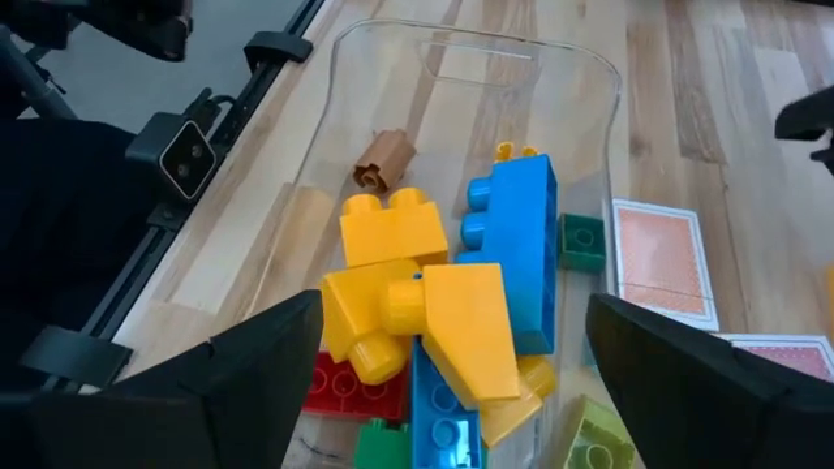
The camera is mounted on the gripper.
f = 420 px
**Find: distance between gripper tips and the brick tub at 391,91.**
approximately 318 millimeters

